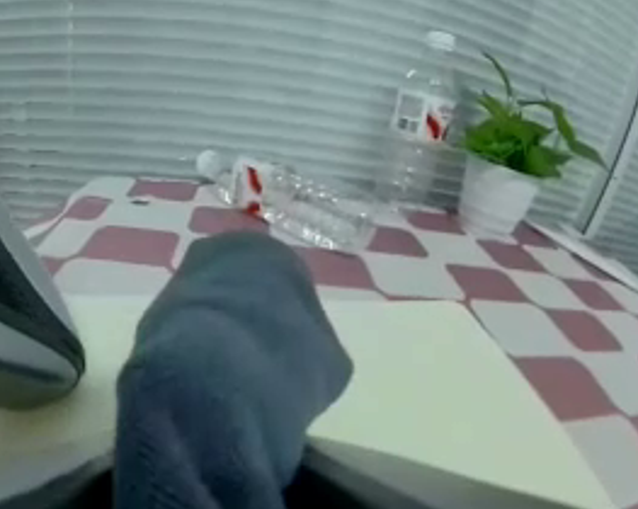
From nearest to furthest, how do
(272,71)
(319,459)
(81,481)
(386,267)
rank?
(81,481), (319,459), (386,267), (272,71)

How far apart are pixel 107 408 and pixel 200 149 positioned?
43.1 centimetres

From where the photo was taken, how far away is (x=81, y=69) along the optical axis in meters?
0.376

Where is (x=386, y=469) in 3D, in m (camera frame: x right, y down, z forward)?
(0.018, 0.051, 0.082)

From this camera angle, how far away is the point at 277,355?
9.8 centimetres

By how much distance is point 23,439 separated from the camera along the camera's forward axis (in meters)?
0.083

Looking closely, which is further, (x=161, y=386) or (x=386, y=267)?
(x=386, y=267)

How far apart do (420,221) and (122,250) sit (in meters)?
0.376

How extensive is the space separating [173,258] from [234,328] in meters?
0.230

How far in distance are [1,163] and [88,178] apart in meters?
0.144

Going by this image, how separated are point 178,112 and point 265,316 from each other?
1.412ft

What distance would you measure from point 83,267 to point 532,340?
0.390m

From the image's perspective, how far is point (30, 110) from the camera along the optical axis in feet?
1.244

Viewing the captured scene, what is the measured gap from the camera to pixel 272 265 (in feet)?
0.389

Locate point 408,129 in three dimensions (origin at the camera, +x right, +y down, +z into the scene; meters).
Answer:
(0.109, -0.145, 0.428)

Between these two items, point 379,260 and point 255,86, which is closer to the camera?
point 379,260

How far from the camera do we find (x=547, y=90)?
0.546 metres

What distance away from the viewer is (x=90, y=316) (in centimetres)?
13.5

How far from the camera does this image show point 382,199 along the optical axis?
0.498 meters

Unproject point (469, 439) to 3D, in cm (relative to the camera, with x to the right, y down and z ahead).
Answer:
(6.1, 7.2, 13.7)

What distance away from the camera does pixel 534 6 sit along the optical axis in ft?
1.541

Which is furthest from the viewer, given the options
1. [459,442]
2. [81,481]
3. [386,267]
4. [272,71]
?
[272,71]

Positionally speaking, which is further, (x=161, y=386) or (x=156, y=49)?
(x=156, y=49)
